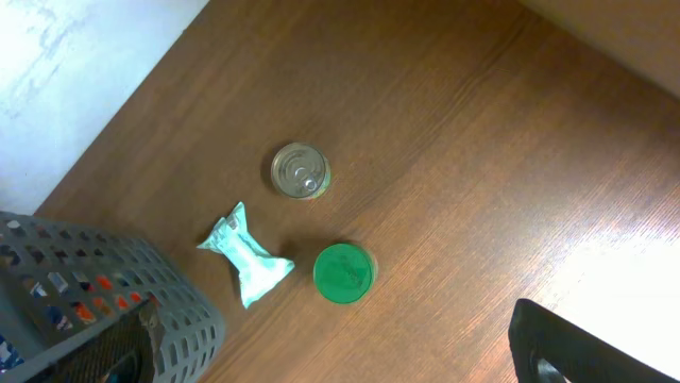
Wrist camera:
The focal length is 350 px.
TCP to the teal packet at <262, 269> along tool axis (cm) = 28.8
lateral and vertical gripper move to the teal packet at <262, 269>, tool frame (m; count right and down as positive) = (-0.097, 0.205)
